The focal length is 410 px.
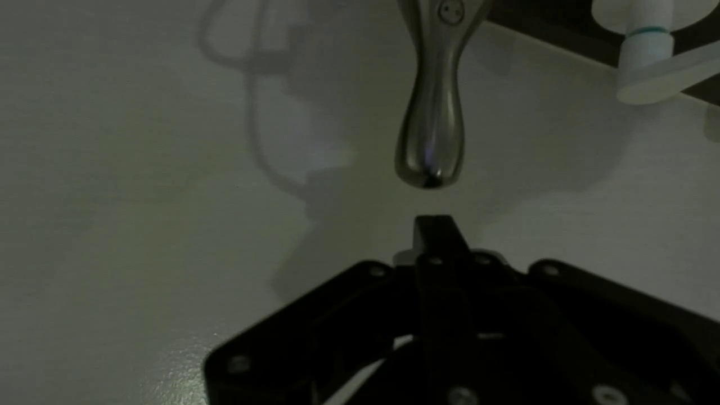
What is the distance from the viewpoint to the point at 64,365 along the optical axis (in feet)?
0.968

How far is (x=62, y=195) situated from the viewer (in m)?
0.283

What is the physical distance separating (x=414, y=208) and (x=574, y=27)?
0.166 m

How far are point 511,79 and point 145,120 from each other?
0.863 feet

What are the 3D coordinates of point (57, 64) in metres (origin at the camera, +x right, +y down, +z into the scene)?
(-0.200, -0.091, 0.270)

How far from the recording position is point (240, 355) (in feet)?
0.288

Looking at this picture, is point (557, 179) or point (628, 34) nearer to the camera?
point (628, 34)

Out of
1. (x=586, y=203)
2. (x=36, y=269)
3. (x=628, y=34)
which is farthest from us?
(x=586, y=203)

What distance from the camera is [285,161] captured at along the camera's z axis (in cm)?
29.8

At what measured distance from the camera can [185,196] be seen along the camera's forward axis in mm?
293

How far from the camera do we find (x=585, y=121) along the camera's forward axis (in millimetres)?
321

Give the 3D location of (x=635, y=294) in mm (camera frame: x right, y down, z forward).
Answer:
(72, 24, 110)

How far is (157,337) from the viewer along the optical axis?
0.301m

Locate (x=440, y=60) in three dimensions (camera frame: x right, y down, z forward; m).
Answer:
(0.031, -0.058, 0.166)

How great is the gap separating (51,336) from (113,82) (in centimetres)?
18.4

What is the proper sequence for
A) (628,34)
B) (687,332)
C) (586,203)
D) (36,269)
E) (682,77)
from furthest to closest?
(586,203)
(36,269)
(628,34)
(682,77)
(687,332)

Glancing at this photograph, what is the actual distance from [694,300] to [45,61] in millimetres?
530

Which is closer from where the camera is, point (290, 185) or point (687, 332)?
point (687, 332)

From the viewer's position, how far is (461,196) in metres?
0.317

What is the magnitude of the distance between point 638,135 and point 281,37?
0.286 m

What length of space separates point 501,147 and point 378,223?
11.0 cm

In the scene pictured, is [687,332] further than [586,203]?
No

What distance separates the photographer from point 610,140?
0.327 metres
